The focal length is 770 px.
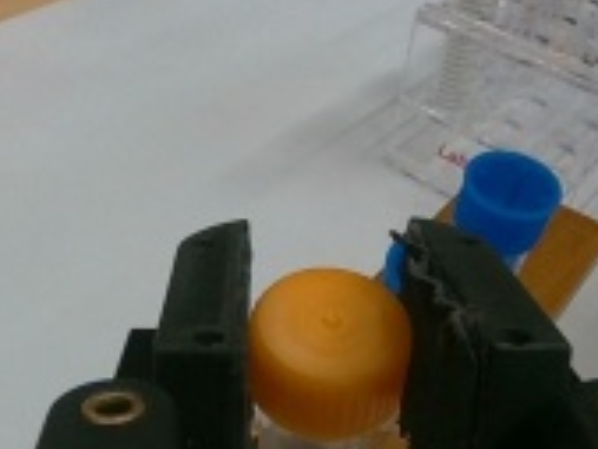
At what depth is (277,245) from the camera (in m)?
0.296

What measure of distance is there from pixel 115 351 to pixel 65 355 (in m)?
0.016

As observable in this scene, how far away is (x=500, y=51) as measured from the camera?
0.942 feet

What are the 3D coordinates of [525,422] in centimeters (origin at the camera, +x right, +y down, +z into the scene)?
(2.0, 1.8, 6.9)

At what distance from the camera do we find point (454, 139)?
1.049ft

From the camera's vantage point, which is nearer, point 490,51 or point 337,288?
point 337,288

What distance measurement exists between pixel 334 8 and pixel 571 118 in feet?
0.656

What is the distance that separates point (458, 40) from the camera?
296 millimetres

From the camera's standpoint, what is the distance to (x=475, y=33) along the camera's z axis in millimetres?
289

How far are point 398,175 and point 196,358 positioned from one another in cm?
27.6

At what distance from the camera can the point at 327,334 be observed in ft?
0.287

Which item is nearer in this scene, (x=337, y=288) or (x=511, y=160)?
(x=337, y=288)

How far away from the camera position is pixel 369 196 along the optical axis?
325 millimetres

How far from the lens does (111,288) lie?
0.888 ft

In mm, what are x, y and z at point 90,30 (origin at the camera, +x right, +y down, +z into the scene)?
(-112, -104, 411)

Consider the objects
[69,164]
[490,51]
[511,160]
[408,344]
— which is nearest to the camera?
[408,344]

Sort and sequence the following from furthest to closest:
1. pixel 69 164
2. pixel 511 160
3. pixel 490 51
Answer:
pixel 69 164 → pixel 490 51 → pixel 511 160

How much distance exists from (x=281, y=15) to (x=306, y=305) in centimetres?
37.5

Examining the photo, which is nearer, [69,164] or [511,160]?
[511,160]

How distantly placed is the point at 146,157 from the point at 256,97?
0.232ft

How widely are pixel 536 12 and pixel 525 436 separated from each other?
27.5 cm

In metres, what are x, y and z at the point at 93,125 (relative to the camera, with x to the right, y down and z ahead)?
(-0.093, -0.045, 0.346)

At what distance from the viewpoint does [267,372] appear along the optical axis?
0.086 meters
